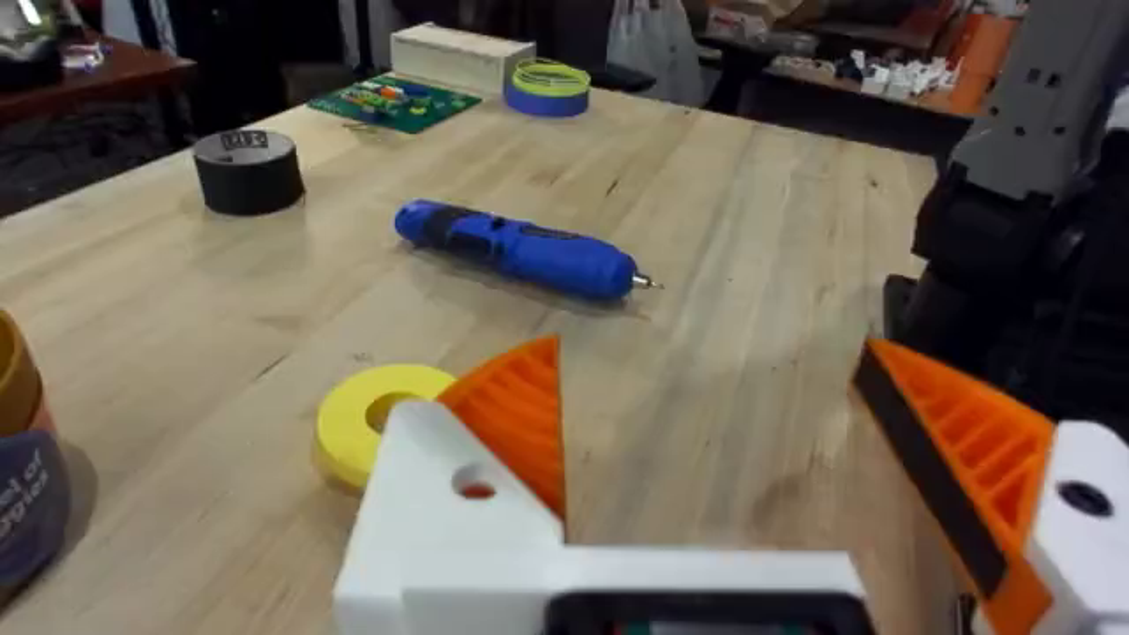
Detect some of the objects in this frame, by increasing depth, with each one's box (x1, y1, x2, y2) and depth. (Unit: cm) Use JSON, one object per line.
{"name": "yellow tape roll", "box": [316, 365, 455, 489], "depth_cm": 36.1}
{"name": "blue electric screwdriver", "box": [395, 199, 662, 300], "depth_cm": 48.2}
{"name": "black tape roll", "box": [194, 131, 305, 215], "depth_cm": 54.8}
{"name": "green circuit board", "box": [307, 76, 482, 134], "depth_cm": 82.7}
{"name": "blue tape roll", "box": [505, 81, 589, 118], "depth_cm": 85.3}
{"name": "yellow tape roll", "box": [512, 58, 591, 97], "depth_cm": 89.0}
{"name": "white box", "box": [392, 23, 536, 95], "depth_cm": 89.5}
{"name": "white plastic bag", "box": [609, 0, 706, 106], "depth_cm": 155.8}
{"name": "white box", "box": [886, 64, 914, 101], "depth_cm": 158.8}
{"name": "white box", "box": [861, 67, 891, 95], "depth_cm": 160.9}

